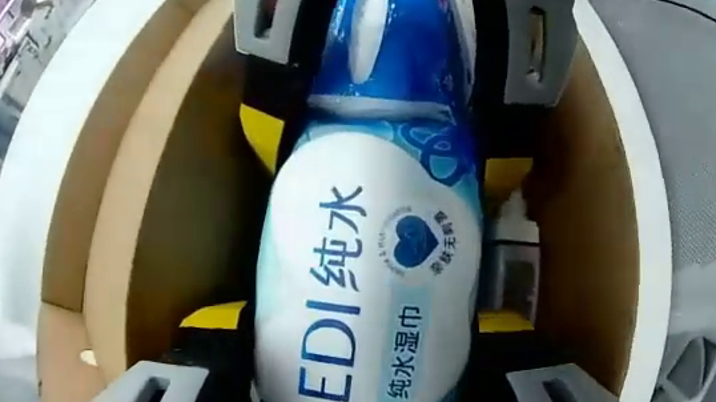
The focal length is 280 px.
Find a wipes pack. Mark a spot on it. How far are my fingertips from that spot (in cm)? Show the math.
Where the fingertips would meet: at (347, 299), depth ≈ 12.4 cm
Wipes pack: at (371, 240), depth ≈ 8.6 cm
Ahead = object depth − fingertip depth = 8.6 − 12.4 = -3.8 cm
Right of the fingertips ≈ 0.8 cm
Down from the fingertips ≈ -3.5 cm
Straight-line distance = √(ahead² + right² + down²) = √((-3.8)² + 0.8² + (-3.5)²) = 5.2 cm
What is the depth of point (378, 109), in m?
0.11
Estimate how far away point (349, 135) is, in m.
0.10
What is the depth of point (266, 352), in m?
0.08
